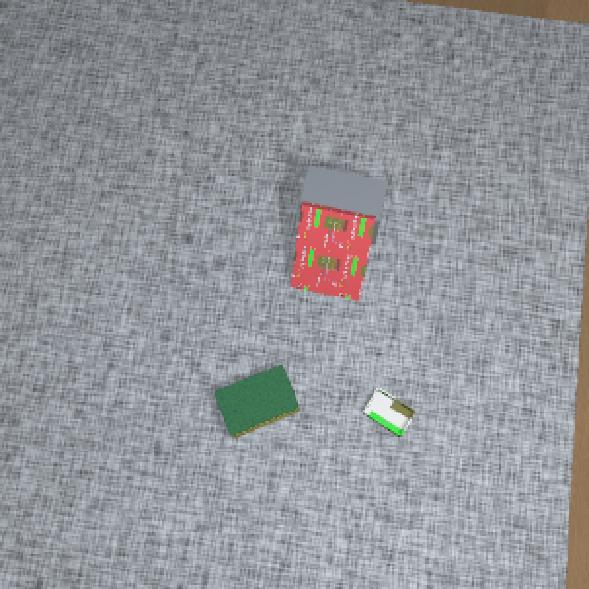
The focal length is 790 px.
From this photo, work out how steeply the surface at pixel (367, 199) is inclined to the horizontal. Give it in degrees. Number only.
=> 0
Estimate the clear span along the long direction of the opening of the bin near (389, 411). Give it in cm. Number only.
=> 6.4
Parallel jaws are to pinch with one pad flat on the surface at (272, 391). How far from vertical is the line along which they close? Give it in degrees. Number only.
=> 0
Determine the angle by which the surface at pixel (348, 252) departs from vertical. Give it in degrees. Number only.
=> 43
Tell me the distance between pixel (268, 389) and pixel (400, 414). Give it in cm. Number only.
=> 20.6
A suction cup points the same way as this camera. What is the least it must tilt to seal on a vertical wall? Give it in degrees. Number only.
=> 74
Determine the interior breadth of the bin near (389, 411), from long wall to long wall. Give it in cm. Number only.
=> 4.1
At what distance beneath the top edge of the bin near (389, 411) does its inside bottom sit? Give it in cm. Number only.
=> 1.8
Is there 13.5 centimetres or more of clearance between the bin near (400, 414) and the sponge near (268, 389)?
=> no
